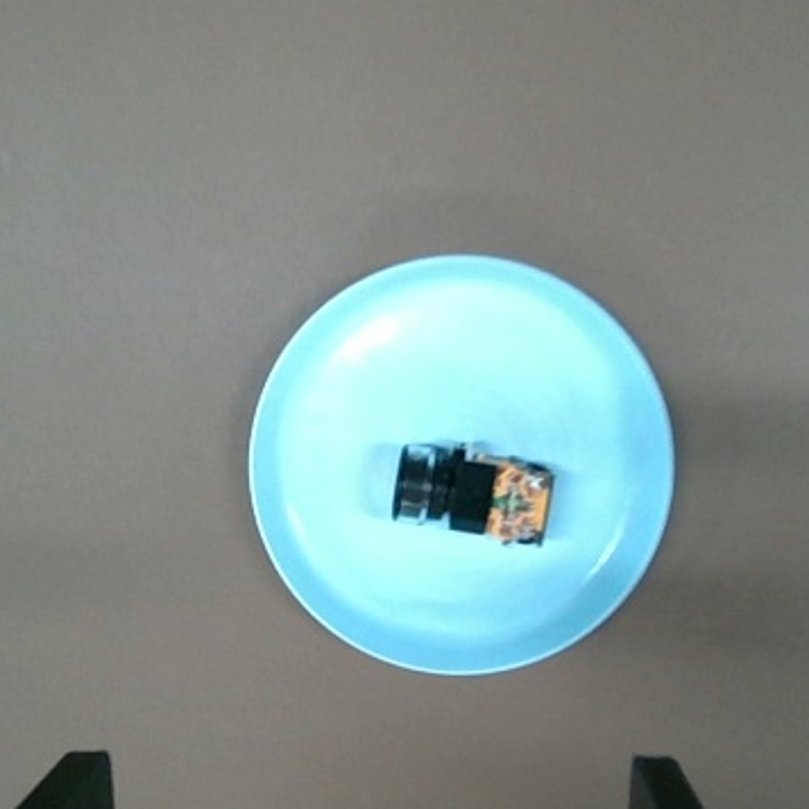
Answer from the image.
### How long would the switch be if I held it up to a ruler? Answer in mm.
65

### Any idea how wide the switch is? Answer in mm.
33

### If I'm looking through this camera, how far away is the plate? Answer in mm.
393

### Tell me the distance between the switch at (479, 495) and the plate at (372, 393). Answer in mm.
67

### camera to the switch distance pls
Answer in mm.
376

